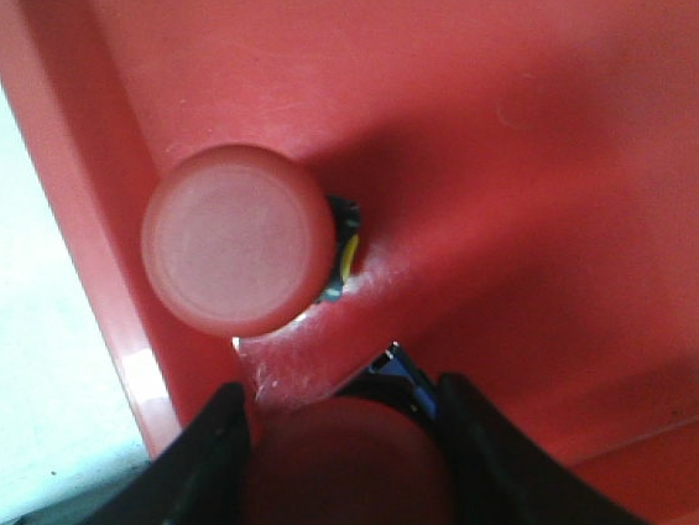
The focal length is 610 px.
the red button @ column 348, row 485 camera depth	9.2 centimeters
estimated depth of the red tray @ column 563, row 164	18.5 centimeters
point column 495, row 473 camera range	8.0 centimeters
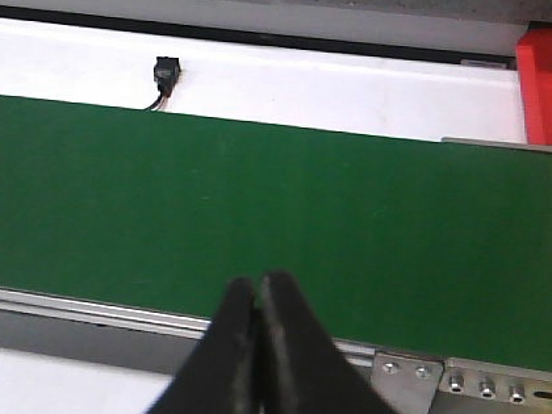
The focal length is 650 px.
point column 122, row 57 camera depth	58.3 centimeters
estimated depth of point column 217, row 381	8.1 centimeters
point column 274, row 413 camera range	8.8 centimeters
